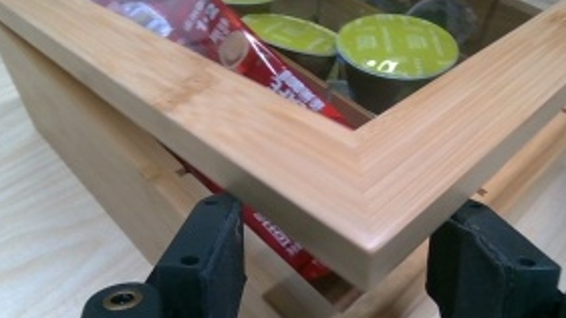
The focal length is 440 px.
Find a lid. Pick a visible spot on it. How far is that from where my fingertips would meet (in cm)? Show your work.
Where the fingertips would meet: at (339, 234), depth ≈ 11.4 cm
Lid: at (391, 45), depth ≈ 18.9 cm
Ahead = object depth − fingertip depth = 18.9 − 11.4 = 7.5 cm
Right of the fingertips ≈ 2.9 cm
Down from the fingertips ≈ -7.7 cm
Total distance = √(ahead² + right² + down²) = √(7.5² + 2.9² + (-7.7)²) = 11.1 cm
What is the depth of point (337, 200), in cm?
7.2
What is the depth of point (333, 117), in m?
0.17
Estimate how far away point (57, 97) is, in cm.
17.7
